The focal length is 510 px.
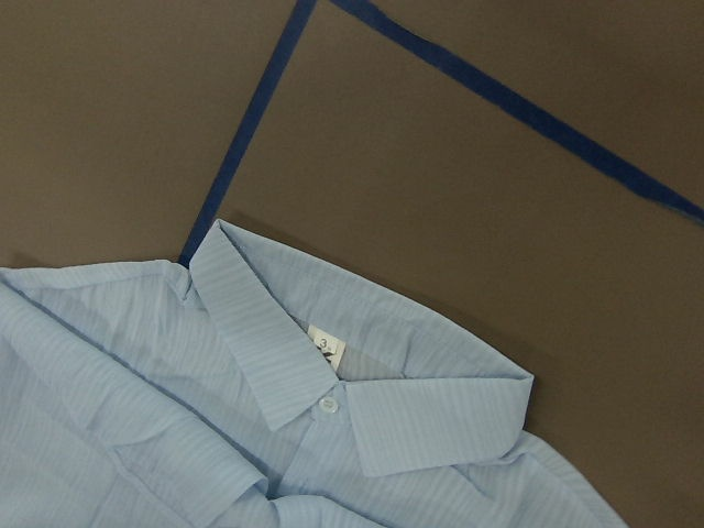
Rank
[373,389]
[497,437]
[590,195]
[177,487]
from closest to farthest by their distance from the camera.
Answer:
[590,195], [497,437], [373,389], [177,487]

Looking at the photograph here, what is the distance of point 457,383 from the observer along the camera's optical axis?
28.2 cm

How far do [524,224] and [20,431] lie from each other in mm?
414

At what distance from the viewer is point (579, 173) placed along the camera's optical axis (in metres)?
0.244

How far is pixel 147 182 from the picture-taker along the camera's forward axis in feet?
1.055

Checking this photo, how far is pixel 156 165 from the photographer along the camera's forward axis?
317 millimetres

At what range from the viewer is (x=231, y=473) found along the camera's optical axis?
1.111 feet

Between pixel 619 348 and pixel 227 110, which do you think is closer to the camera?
pixel 619 348

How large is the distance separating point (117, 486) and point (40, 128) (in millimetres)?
268

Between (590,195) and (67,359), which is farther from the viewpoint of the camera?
(67,359)

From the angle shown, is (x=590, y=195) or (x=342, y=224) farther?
(x=342, y=224)

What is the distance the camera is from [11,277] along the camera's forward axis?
0.377 metres

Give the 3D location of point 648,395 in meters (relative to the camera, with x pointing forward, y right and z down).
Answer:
(0.257, 0.149, 0.067)

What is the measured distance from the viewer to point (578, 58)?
0.234m

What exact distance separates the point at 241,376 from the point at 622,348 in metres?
0.224

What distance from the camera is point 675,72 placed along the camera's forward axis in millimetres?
223

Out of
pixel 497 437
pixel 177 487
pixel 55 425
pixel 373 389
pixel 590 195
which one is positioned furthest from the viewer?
pixel 55 425

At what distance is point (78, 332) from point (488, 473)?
29.4 cm

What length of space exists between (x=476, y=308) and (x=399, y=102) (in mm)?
116

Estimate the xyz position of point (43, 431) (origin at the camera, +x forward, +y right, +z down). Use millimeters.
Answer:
(397, -243, 133)

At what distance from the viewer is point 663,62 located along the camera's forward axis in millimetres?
223

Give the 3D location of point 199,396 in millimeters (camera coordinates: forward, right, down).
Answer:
(346, -105, 91)

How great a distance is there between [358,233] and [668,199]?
15.3 centimetres
